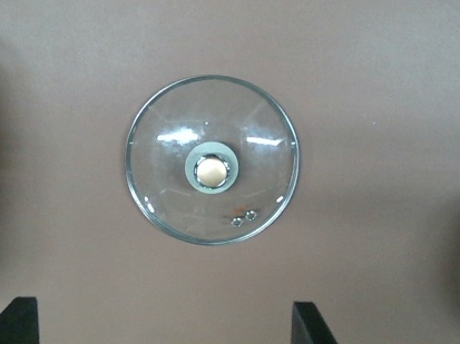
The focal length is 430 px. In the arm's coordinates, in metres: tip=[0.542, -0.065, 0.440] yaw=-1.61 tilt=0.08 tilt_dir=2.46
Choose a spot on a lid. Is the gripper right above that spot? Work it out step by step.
Lid: at (213, 148)
Spot straight below the gripper: (199, 164)
Gap right in the picture ≈ 0.018 m
Gap up in the picture ≈ 0.019 m
Picture right, in the arm's axes = (cos(yaw), sin(yaw)) = (cos(-1.61), sin(-1.61)) = (-0.039, -0.999)
Picture up, in the arm's axes = (-sin(yaw), cos(yaw)) = (0.999, -0.039)
Move = gap right × picture right + gap up × picture up = 0.018 × (-0.039, -0.999) + 0.019 × (0.999, -0.039) = (0.018, -0.019) m
New position = tip + move = (0.542, -0.065) + (0.018, -0.019) = (0.560, -0.084) m
Length of the move = √(0.018² + (-0.019)²) = 0.026 m
Lined up (within 0.02 m)? 0.026 ≥ 0.02, so no
